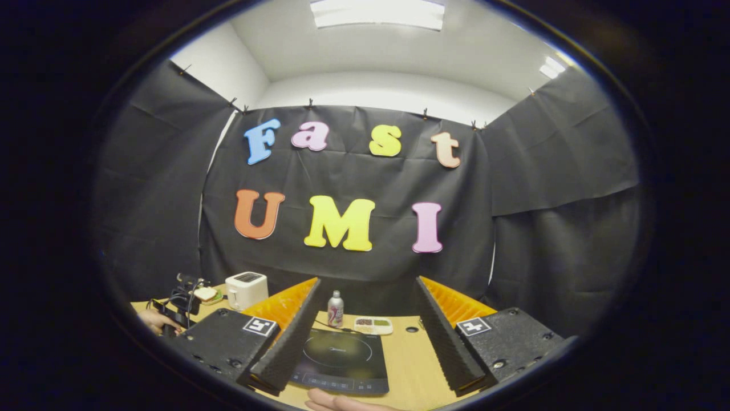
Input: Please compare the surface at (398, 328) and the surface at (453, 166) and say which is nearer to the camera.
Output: surface at (398, 328)
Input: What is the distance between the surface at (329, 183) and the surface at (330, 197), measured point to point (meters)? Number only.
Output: 0.095
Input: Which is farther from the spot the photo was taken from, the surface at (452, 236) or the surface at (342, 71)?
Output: surface at (342, 71)
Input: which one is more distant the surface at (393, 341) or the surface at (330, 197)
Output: surface at (330, 197)
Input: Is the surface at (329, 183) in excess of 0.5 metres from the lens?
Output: yes
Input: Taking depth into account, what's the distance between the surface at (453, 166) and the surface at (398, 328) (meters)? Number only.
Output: 1.080
